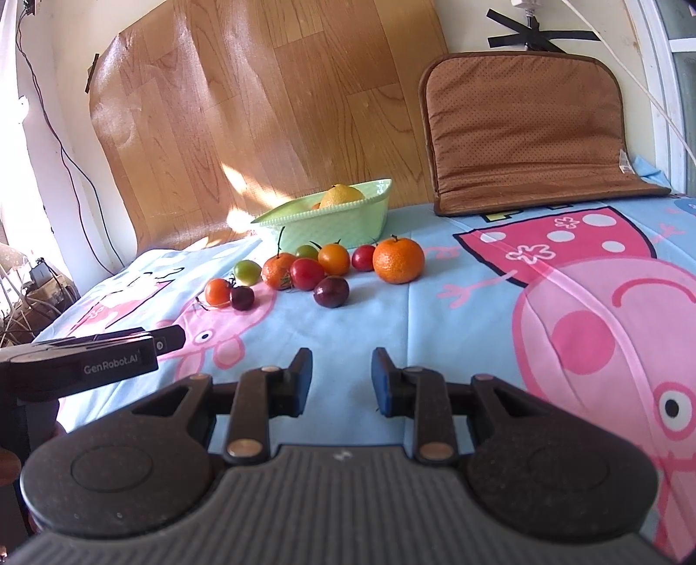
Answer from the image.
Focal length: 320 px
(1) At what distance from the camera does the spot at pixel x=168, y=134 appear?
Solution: 561 millimetres
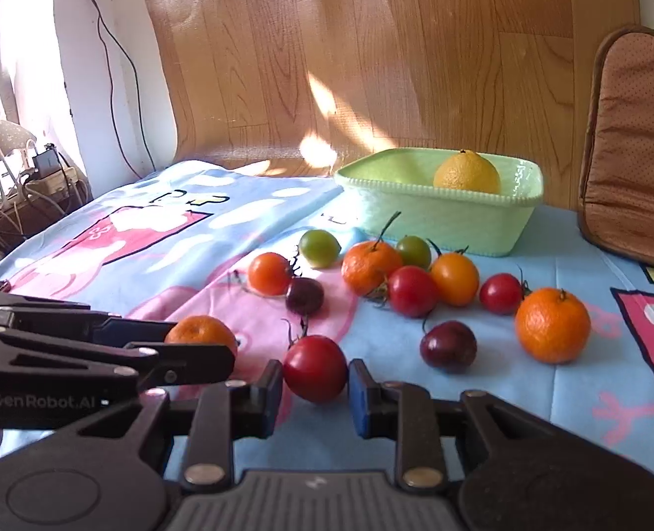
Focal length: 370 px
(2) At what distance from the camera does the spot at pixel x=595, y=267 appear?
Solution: 242 millimetres
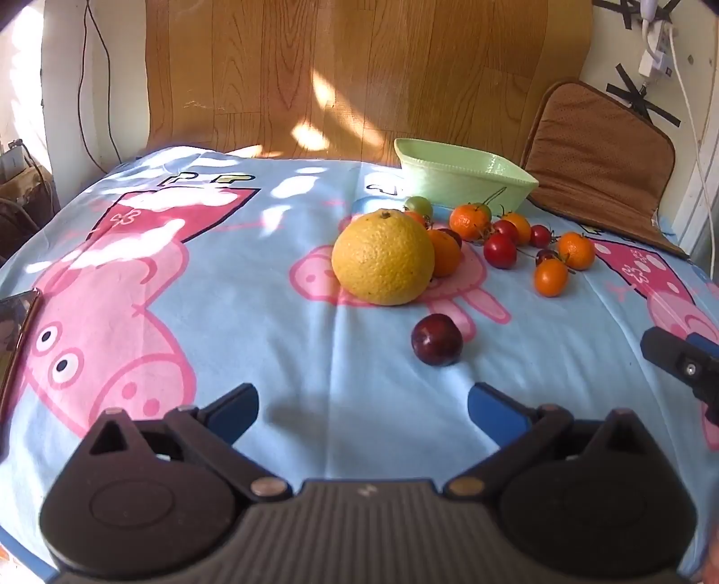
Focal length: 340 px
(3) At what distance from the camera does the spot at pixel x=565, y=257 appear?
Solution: 295 millimetres
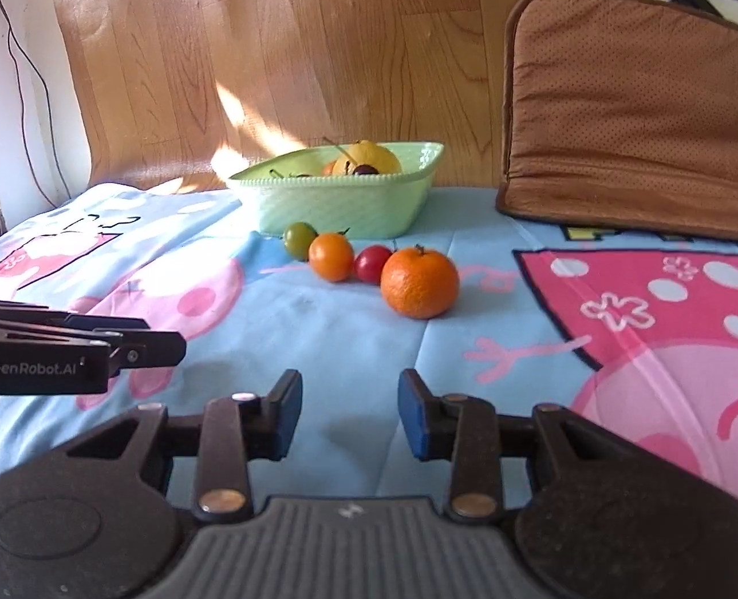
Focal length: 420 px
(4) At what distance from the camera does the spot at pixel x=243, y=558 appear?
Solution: 46 millimetres
